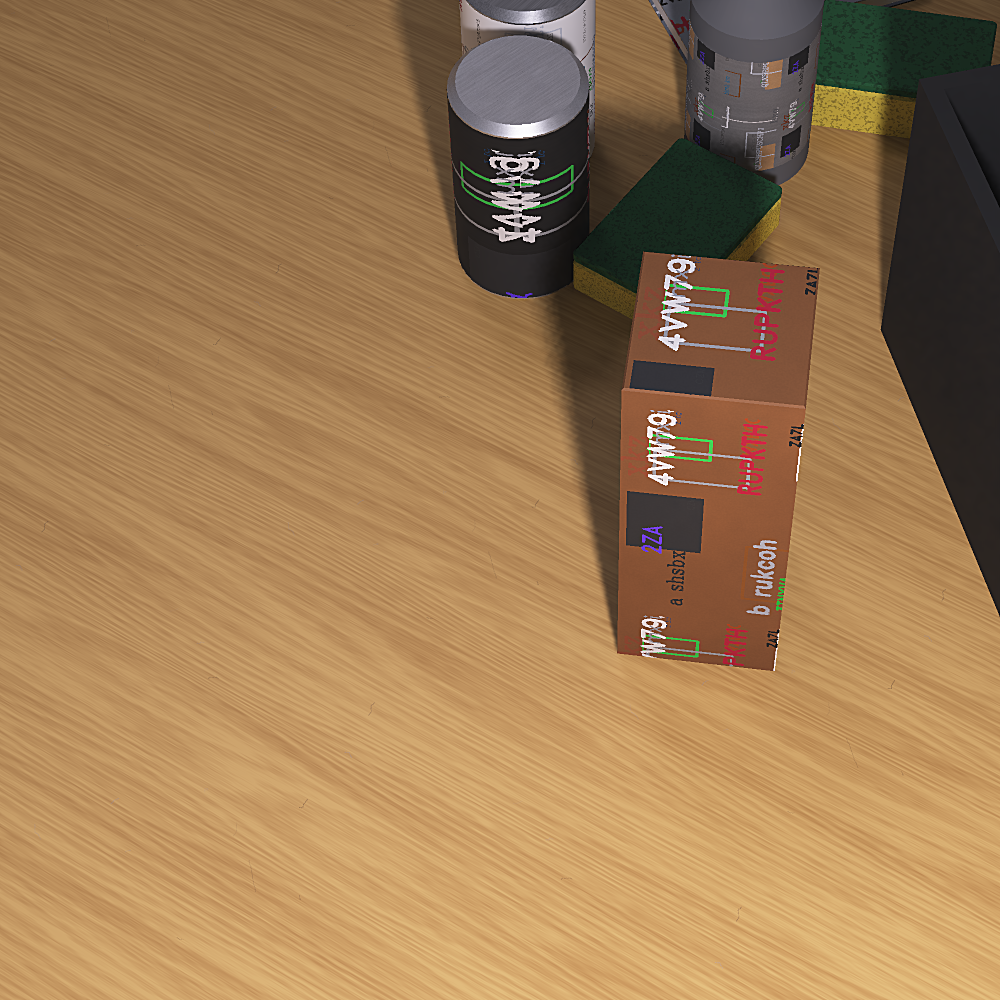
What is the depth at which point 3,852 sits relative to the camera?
1029mm

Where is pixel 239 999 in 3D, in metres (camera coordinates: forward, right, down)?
(0.987, -0.107, 0.204)

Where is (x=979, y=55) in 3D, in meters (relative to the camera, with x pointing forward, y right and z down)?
(1.236, 0.246, -0.228)

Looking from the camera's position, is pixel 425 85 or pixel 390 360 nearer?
pixel 390 360

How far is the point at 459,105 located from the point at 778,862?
372mm

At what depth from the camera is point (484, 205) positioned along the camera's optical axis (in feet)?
3.754

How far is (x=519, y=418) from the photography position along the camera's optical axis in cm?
115.5

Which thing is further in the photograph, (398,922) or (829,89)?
(829,89)

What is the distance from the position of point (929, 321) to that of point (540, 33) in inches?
9.10

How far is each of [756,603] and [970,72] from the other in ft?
0.813

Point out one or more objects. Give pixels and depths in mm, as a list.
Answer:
- can (519, 164): 1114 mm

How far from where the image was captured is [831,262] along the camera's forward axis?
3.956 ft

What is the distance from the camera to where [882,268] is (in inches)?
47.34

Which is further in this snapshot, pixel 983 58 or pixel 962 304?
pixel 983 58

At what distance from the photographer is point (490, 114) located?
1.103 metres

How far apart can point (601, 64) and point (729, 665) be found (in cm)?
38.1

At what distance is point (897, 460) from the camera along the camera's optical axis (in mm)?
1134

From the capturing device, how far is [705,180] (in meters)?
1.203
